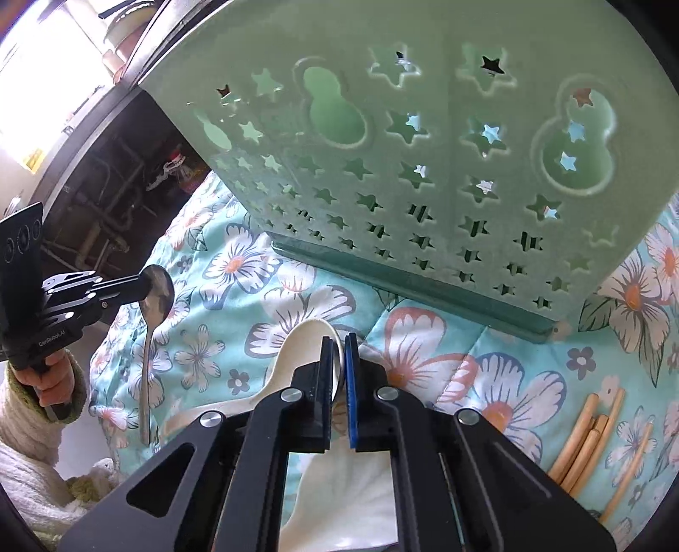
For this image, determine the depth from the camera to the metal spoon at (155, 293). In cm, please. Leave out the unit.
18.2
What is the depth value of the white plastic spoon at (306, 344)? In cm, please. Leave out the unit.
14.0
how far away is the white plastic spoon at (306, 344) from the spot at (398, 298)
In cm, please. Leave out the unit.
5.6
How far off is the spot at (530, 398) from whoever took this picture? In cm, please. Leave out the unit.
8.6
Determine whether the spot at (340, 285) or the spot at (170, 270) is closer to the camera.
spot at (340, 285)
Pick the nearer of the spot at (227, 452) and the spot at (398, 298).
spot at (227, 452)
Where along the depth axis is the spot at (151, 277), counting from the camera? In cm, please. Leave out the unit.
17.9
